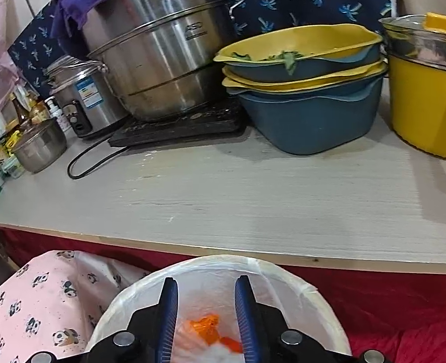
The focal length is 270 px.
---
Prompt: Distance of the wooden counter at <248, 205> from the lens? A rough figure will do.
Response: 313 mm.

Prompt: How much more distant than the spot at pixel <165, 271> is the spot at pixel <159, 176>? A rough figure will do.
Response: 147 mm.

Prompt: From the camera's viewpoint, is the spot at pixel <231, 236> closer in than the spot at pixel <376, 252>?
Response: No.

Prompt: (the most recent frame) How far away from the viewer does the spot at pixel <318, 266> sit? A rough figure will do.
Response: 235 mm.

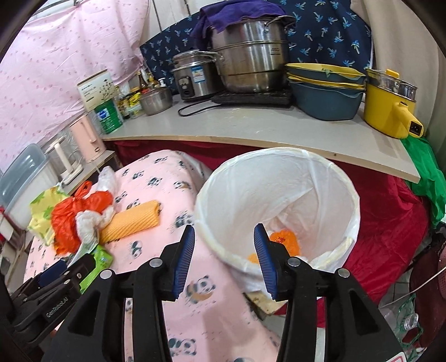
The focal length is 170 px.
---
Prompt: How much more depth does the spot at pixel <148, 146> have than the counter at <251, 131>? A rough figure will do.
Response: 259 mm.

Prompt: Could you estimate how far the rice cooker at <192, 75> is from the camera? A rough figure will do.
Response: 642 mm.

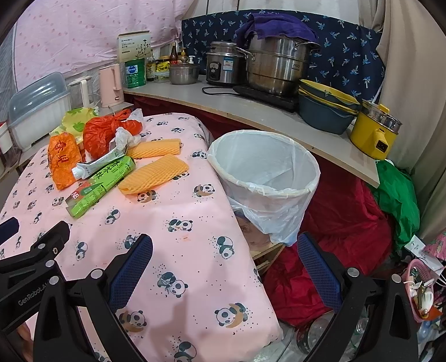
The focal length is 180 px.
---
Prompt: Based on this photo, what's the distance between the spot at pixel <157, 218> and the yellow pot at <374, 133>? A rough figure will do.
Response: 612 mm.

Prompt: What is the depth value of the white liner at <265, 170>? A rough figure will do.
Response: 536 mm.

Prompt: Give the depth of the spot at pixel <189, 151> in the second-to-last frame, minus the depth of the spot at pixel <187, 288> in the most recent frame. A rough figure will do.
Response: 340 mm.

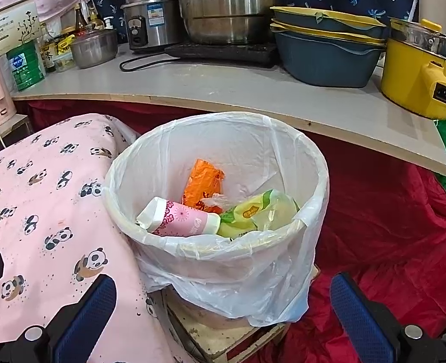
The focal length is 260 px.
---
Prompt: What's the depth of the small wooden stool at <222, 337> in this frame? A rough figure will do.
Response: 381 mm.

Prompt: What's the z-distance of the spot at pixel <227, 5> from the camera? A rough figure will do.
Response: 504 mm.

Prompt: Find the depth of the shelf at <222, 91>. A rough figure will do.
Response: 442 mm.

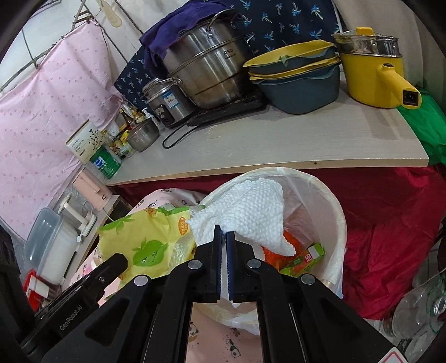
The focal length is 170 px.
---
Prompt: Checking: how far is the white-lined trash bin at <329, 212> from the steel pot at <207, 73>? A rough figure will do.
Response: 458 mm.

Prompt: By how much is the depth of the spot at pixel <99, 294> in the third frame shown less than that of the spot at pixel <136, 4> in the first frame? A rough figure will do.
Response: 302 mm.

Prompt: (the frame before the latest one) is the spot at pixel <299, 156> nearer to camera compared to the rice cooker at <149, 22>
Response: Yes.

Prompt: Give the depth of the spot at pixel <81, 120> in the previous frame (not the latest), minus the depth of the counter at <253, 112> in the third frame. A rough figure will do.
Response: -85 mm.

